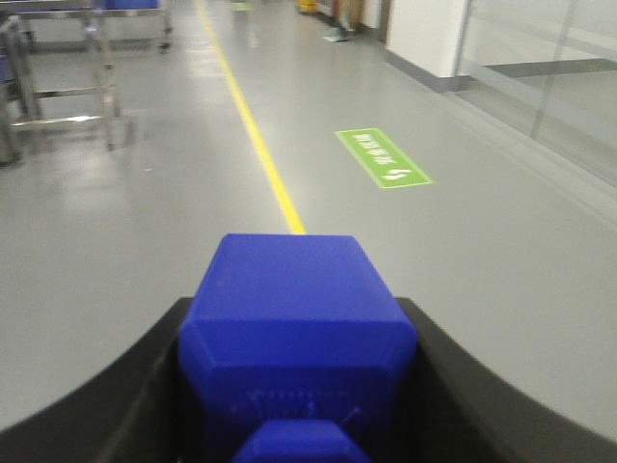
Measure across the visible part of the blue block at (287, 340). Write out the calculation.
Real size ≈ 4.8 cm
Opposite edges: (179, 347), (416, 332)
Size in the image = √((416 − 179)² + (347 − 332)²) = 237 px
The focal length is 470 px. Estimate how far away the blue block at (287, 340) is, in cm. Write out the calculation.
Depth = focal length × real size ÷ size in the image = 470 × 4.8 ÷ 237 = 9.5 cm
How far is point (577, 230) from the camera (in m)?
1.946
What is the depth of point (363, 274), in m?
0.118
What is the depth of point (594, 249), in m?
1.832
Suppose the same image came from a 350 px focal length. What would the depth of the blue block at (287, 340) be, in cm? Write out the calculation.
Depth = focal length × real size ÷ size in the image = 350 × 4.8 ÷ 237 = 7.1 cm
